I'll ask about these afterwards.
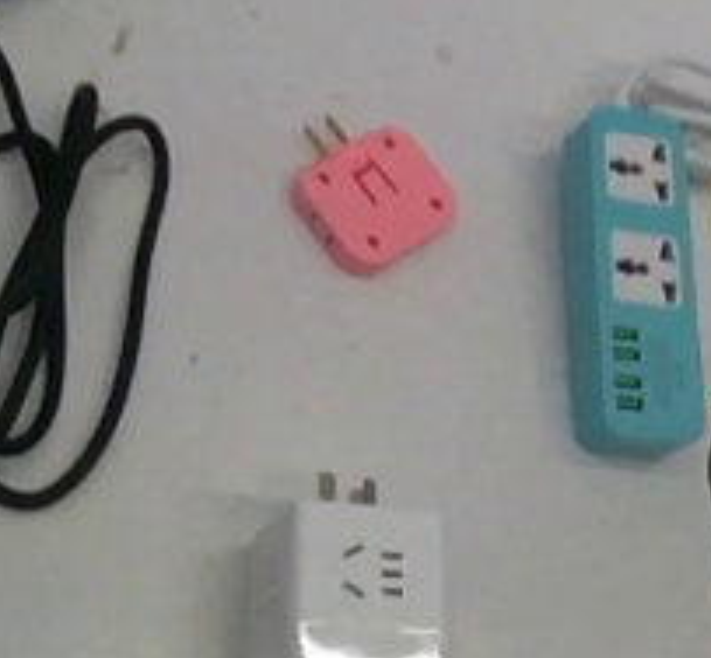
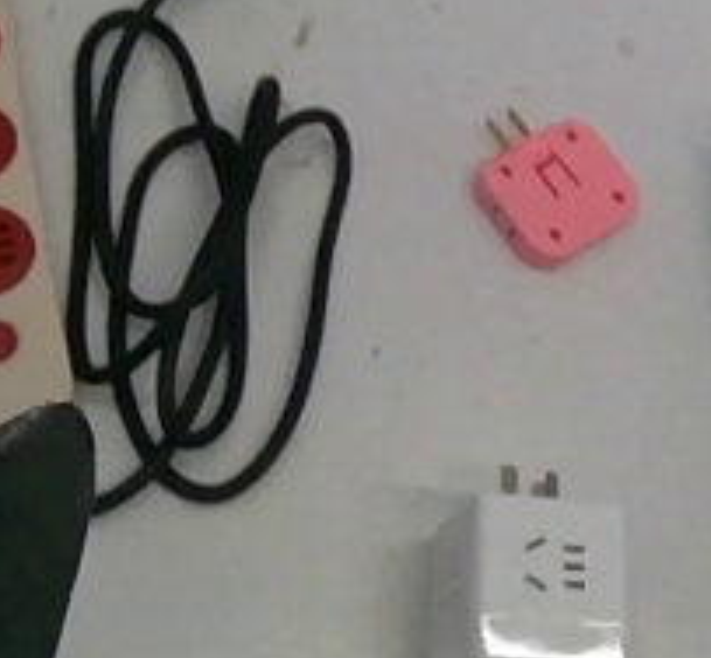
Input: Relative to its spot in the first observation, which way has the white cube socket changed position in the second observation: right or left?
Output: right
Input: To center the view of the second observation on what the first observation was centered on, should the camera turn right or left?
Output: right
